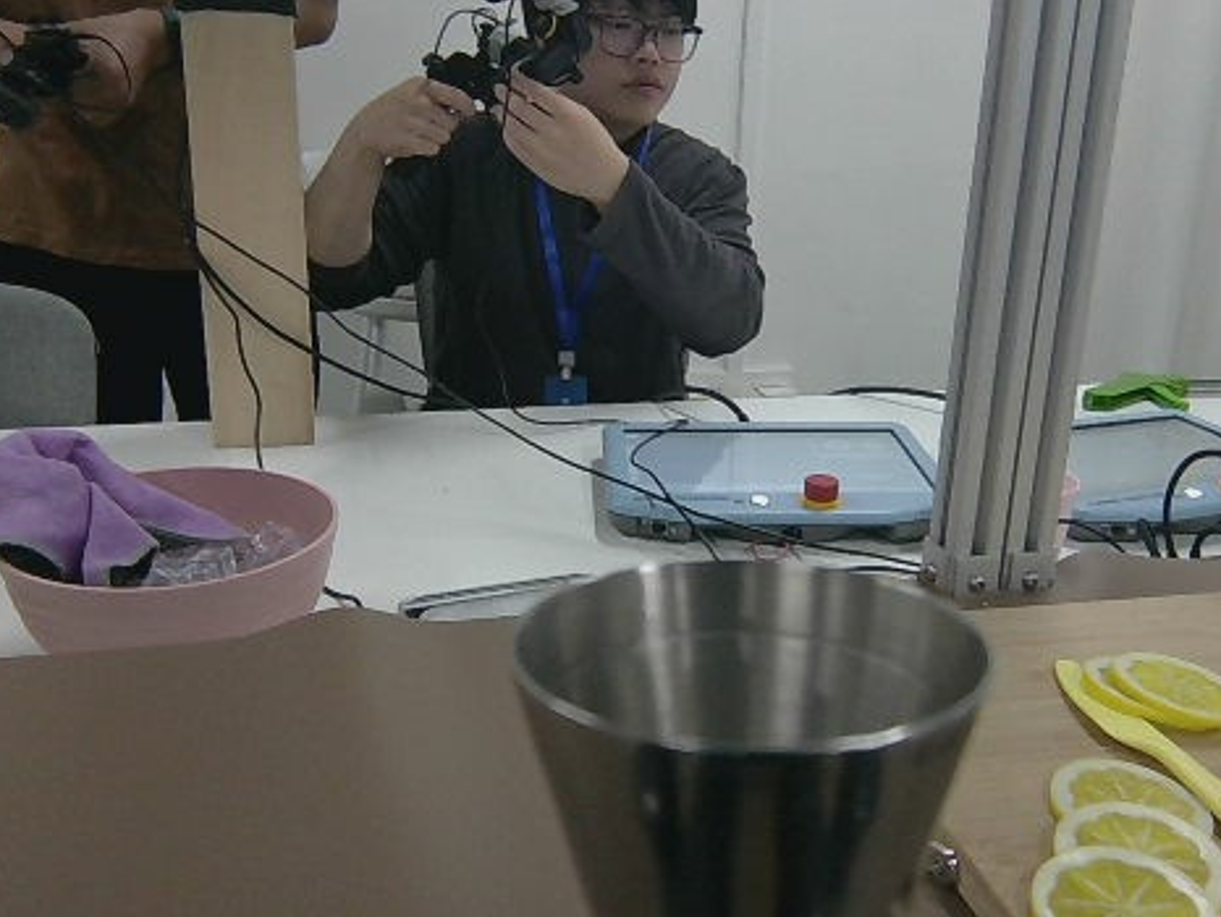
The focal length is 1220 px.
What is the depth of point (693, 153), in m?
1.45
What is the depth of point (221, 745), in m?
0.50
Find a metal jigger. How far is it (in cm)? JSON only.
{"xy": [753, 724], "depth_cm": 14.3}
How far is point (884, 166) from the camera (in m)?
2.67
